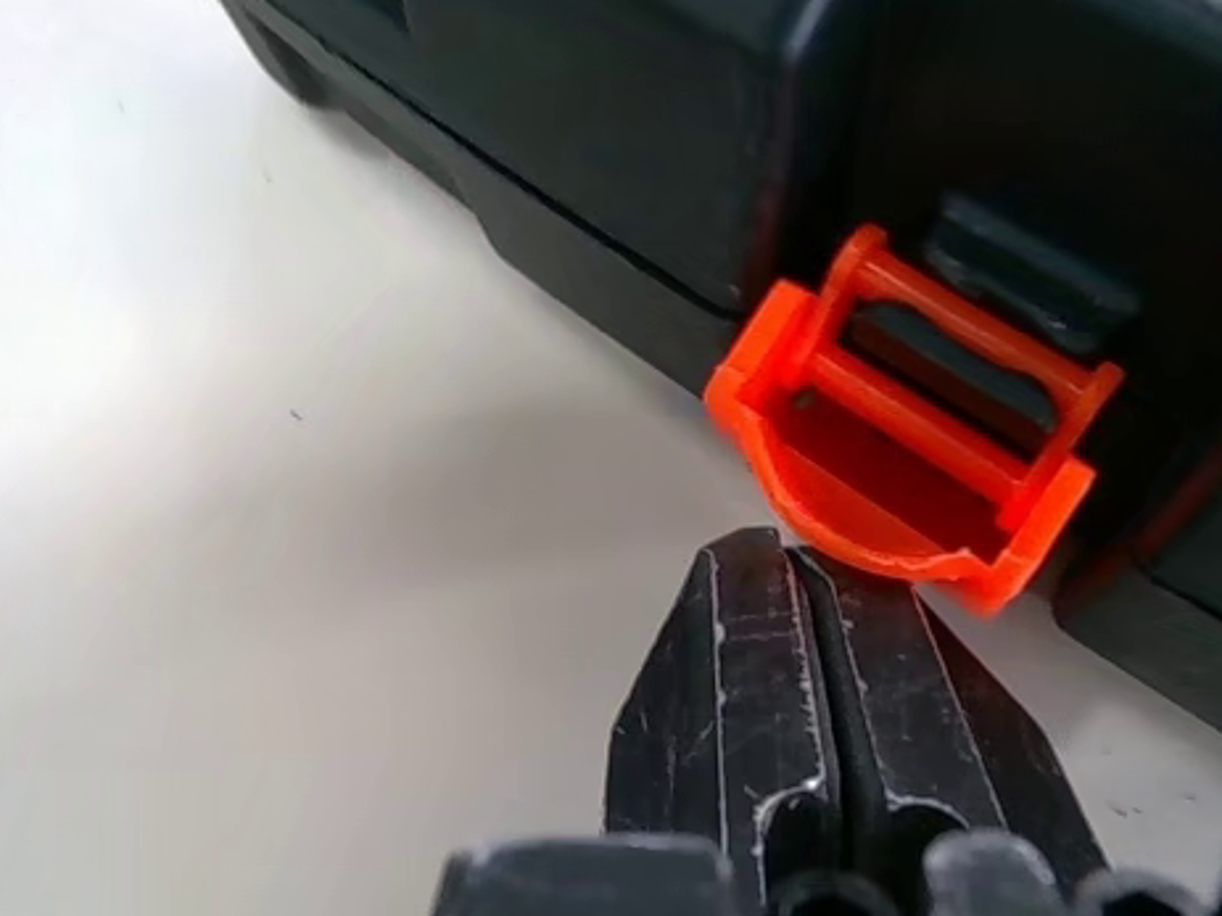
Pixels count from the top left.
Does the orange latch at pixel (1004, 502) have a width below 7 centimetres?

Yes.

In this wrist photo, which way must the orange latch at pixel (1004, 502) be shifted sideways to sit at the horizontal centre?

Left.

